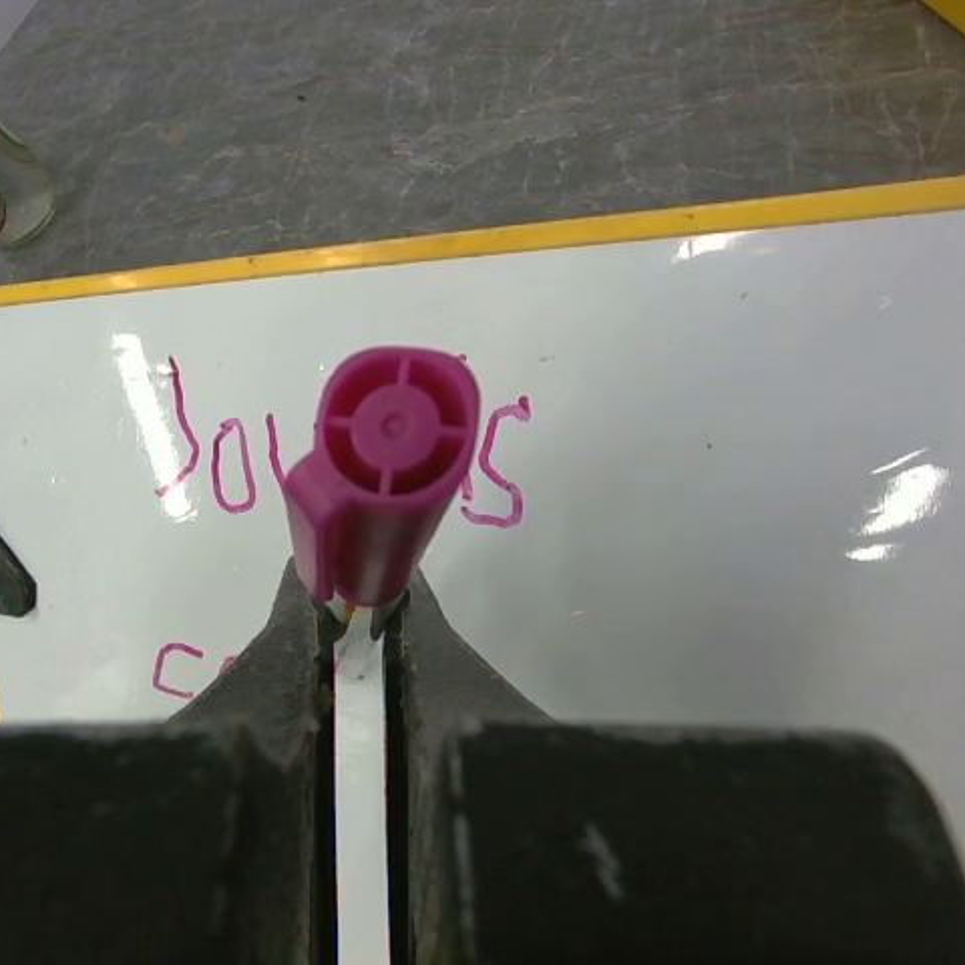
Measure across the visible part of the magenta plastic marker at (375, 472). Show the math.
Real span ≈ 1.2 cm
Opposite edges: (314, 446), (447, 504)
Apparent span = sqrt((447 - 314)^2 + (504 - 446)^2) = 145 px
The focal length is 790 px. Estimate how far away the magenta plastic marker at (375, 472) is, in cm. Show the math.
Depth = focal length * real span / apparent span = 790 * 1.2 / 145 = 6.5 cm
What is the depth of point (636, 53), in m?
0.383
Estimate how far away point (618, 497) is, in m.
0.176
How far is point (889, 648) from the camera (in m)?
0.160
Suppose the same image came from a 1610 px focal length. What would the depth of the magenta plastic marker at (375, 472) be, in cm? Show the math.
Depth = focal length * real span / apparent span = 1610 * 1.2 / 145 = 13.3 cm
